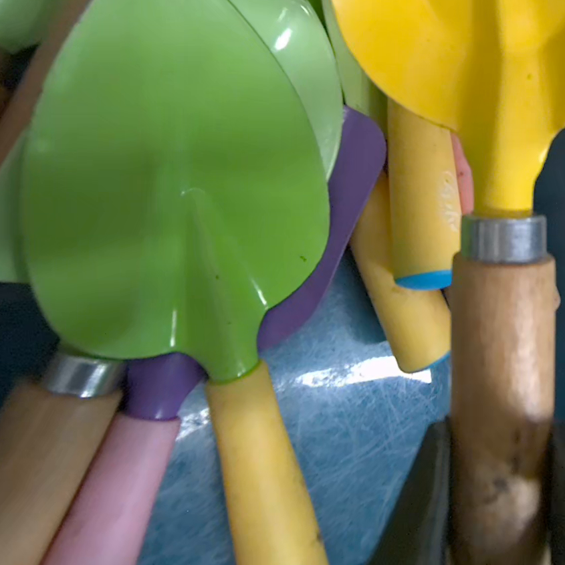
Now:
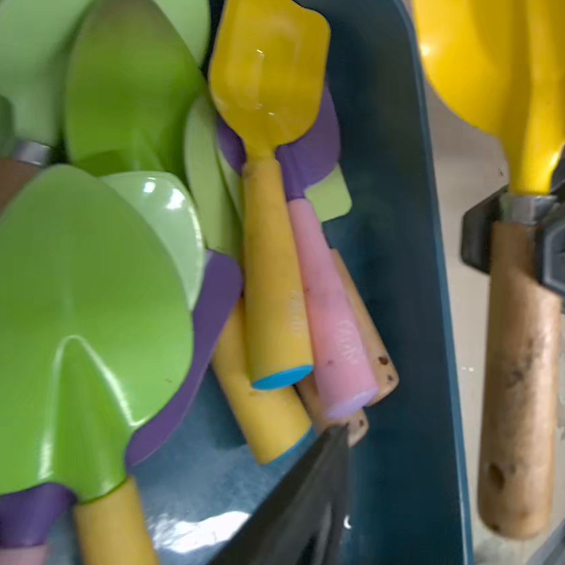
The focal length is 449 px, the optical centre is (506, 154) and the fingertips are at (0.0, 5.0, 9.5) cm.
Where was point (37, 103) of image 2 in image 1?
out of view
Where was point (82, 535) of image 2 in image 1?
[216, 418]
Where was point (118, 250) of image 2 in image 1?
[239, 86]
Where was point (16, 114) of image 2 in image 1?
out of view
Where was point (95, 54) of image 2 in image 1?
out of view
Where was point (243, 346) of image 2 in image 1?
[387, 233]
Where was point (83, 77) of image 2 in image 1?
out of view
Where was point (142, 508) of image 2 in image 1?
[277, 395]
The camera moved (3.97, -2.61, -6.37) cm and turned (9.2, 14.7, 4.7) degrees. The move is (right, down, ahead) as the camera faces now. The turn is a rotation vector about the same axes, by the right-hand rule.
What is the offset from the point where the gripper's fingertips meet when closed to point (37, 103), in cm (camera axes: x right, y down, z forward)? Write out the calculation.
Match in image 1: out of view, so can't triangulate
Depth ≈ 16.7 cm
Right of the camera ≈ -17.5 cm
Down from the camera ≈ -1.7 cm
From the fingertips = (right, down, depth) - fingertips = (-17.5, -1.7, 16.7) - (0.0, 5.0, 9.5) = (-17.5, -6.7, 7.2) cm
Between the fingers? no
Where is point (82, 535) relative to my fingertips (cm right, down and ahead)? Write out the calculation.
Match in image 1: (216, 418)
Lens distortion: small
Corrected for the turn = (216, 418) rotated by (-9.2, -14.7, -4.7) degrees = (-12, 658)
Disparity in y = 658 - 535 = 123 px
Pixels from centre = 658 - 154 = 504 px
Depth = (focal length × move down - pixels from centre × move ahead) / disparity = (449 × (-2.61) - 504 × (-6.37)) / 123 = (-1171.89 - (-3210.48)) / 123 = 2038.59 / 123 = 16.6 cm
Right of the camera ≈ -15.7 cm
Down from the camera ≈ 13.3 cm
From the fingertips = (right, down, depth) - fingertips = (-15.7, 13.3, 16.6) - (0.0, 5.0, 9.5) = (-15.7, 8.3, 7.1) cm
Between the fingers? no
